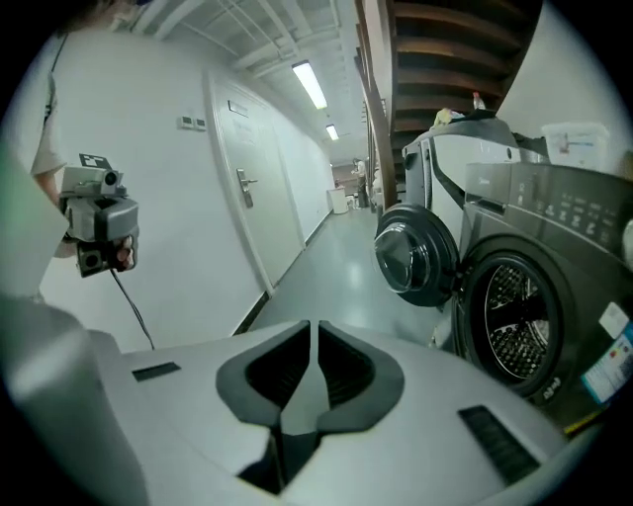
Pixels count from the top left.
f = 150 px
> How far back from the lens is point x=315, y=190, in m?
3.110 m
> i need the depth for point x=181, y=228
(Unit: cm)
63.8 cm
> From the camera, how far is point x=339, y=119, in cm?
300.4 cm
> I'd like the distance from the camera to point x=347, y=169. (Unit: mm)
4296 mm
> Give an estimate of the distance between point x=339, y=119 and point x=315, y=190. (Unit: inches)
81.9 in
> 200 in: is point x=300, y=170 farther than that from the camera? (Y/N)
N
